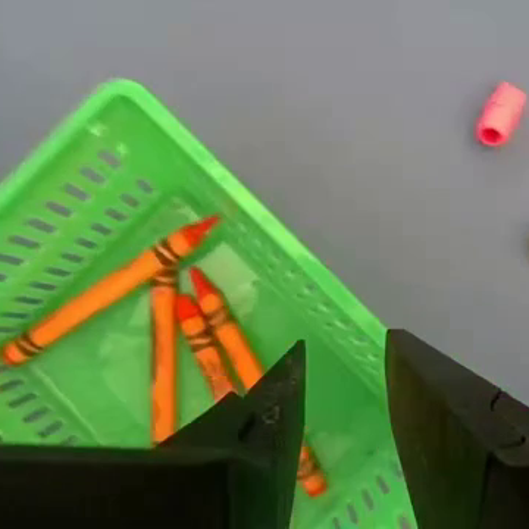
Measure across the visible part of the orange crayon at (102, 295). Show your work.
True size ≈ 8.8 cm
Endpoints: (3, 359), (214, 223)
Size in pixels = √((214 - 3)² + (359 - 223)²) = 251 px
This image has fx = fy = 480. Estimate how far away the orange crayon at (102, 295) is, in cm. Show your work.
Distance = focal length · true size / size in pixels = 480 · 8.8 / 251 = 16.8 cm
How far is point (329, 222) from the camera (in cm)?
17.9
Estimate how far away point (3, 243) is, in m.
0.13
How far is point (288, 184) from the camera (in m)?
0.18
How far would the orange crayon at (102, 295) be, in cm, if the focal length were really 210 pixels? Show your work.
Distance = focal length · true size / size in pixels = 210 · 8.8 / 251 = 7.4 cm
